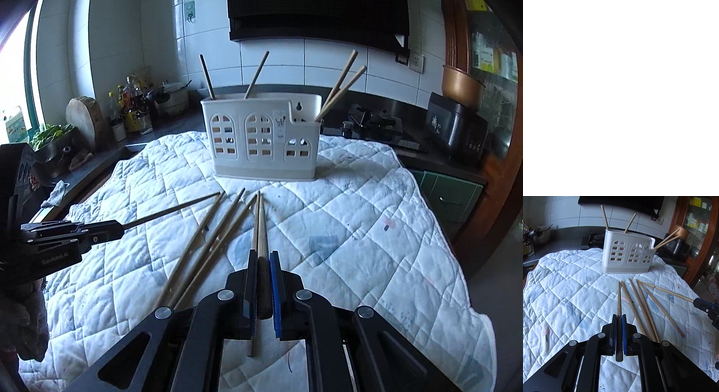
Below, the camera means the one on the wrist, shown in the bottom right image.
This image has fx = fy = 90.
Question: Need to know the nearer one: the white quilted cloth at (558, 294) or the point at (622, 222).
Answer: the white quilted cloth at (558, 294)

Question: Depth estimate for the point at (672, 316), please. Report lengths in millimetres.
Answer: 229 millimetres

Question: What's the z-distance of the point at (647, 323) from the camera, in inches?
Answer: 7.8 inches

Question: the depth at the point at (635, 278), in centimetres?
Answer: 32.1 centimetres

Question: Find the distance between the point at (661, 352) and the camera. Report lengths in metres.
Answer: 0.059 metres

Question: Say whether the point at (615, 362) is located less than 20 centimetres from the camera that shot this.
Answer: yep

